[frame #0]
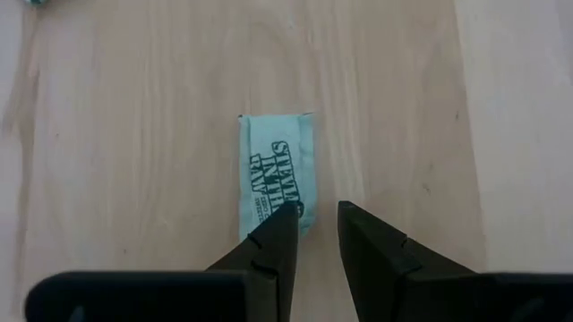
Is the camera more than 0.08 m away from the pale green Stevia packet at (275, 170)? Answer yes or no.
Yes
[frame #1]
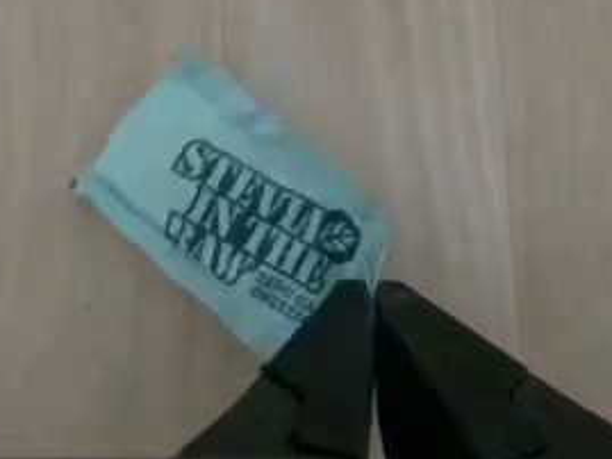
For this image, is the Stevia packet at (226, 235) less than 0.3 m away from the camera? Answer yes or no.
Yes
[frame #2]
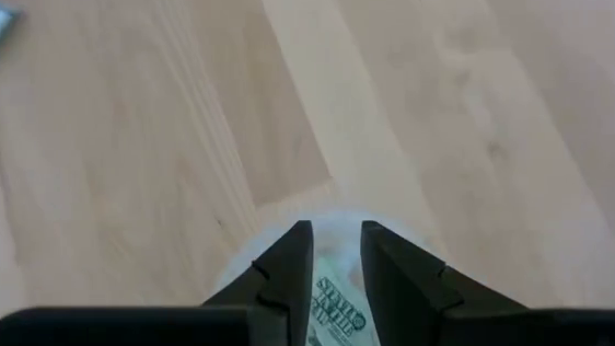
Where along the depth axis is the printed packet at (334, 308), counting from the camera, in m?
0.188 m
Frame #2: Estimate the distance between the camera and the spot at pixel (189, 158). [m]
0.218 m
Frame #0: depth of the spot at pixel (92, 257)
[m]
0.118 m
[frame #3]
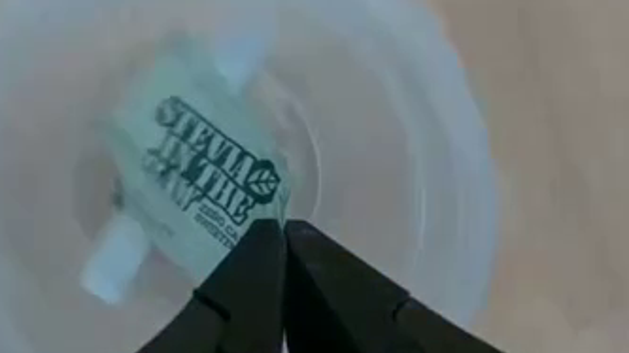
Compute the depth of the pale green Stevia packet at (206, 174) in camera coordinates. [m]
0.122 m
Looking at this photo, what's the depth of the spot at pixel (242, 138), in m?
0.122 m
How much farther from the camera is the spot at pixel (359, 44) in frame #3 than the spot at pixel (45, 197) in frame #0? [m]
0.047 m
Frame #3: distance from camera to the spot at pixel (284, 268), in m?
0.088 m
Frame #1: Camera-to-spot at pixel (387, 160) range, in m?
0.124 m
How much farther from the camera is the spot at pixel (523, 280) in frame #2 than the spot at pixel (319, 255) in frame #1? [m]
0.082 m
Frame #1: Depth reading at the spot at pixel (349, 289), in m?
0.104 m
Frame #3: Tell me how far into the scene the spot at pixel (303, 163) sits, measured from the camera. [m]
0.169 m
